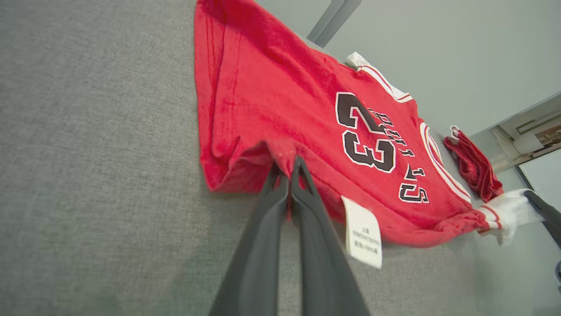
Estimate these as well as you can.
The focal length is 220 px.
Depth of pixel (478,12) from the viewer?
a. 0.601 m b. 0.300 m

a. 0.601 m

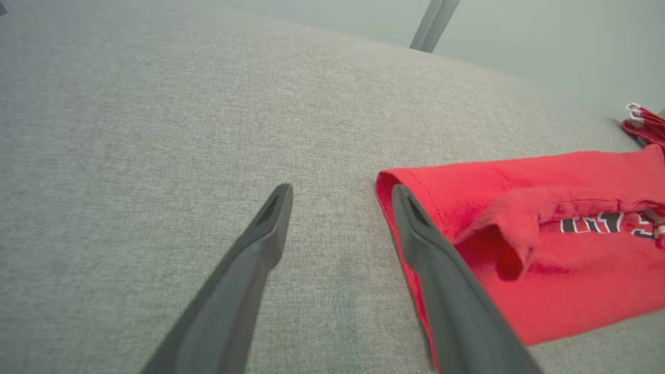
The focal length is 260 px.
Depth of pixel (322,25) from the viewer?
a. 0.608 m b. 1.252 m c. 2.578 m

a. 0.608 m

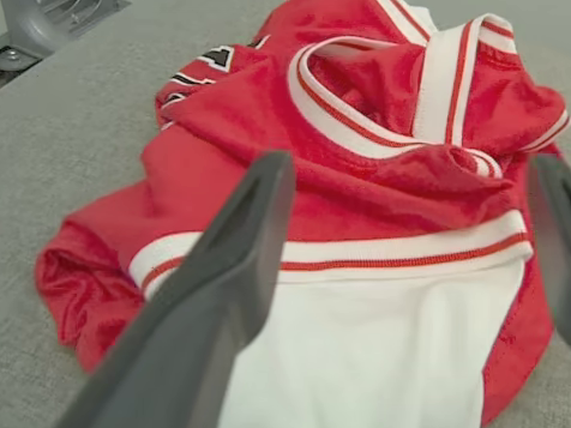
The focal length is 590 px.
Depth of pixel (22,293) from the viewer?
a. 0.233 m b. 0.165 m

a. 0.233 m

